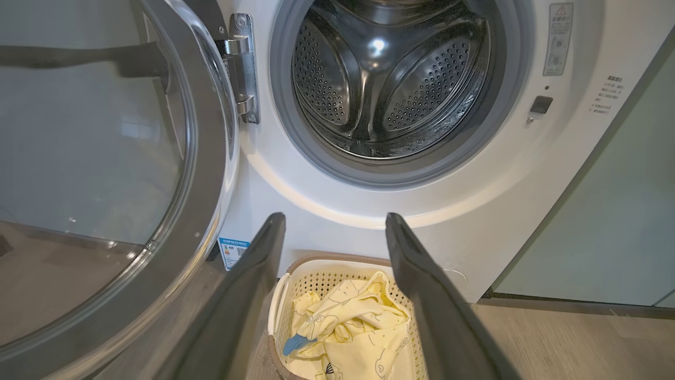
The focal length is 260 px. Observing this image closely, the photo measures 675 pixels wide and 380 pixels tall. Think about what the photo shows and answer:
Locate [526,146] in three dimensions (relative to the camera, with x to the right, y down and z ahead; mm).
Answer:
(270, -53, 358)

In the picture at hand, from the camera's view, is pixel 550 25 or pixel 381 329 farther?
pixel 381 329

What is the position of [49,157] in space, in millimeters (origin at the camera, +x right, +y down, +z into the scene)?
(-489, -47, 419)

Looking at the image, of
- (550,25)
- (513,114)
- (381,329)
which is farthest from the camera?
(381,329)

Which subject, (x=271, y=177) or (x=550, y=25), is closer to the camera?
(x=550, y=25)

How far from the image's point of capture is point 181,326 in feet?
1.73

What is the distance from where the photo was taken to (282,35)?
1.018ft

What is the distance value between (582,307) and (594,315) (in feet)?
0.16

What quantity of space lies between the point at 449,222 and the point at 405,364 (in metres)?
0.28

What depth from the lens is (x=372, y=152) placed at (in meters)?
0.44

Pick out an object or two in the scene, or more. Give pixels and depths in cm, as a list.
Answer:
- clothes [358,327]: 43.2 cm

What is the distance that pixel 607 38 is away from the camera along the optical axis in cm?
26.1

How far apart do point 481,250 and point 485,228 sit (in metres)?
0.06

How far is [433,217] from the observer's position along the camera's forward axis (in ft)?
1.46

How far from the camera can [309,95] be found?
1.194 feet

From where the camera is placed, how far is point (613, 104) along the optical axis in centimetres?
30.0

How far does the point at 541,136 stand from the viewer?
0.35 meters

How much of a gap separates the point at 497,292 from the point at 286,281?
1.467 feet
